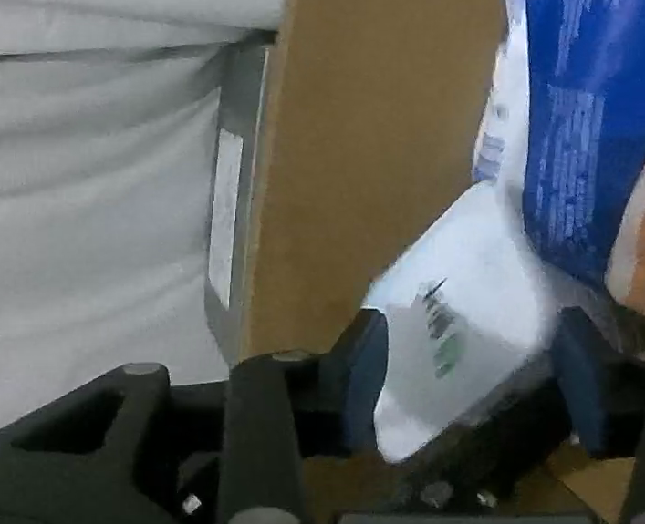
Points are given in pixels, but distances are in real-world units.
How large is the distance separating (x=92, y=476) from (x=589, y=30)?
6.14 inches

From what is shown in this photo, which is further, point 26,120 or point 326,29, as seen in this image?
point 26,120

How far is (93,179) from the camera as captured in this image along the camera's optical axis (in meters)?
1.321

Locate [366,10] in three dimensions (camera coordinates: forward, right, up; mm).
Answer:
(214, 13, 82)

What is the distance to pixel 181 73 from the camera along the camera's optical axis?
1.299 meters

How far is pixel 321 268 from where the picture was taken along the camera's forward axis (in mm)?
235

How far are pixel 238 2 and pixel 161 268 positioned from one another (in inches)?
21.79

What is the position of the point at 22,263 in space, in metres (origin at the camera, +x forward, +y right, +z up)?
(1.290, -0.604, -0.016)

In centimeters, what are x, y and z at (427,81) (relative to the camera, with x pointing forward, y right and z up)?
(22.5, 3.4, 6.1)

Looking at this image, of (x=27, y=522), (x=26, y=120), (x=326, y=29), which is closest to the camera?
(x=27, y=522)

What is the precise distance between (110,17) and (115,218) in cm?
39.5

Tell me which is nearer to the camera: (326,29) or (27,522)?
(27,522)

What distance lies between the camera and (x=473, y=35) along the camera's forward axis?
0.729 feet

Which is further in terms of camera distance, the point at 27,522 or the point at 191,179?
the point at 191,179

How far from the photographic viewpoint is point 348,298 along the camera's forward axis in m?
0.240

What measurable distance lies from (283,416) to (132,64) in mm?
1290

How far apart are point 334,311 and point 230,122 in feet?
3.506

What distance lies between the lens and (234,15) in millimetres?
1172

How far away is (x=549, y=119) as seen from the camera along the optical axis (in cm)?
17.2

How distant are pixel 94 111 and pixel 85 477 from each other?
131.2 cm

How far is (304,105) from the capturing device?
21.9 cm

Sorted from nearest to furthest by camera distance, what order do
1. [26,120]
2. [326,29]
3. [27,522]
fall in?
[27,522]
[326,29]
[26,120]

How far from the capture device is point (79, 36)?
115.9 centimetres
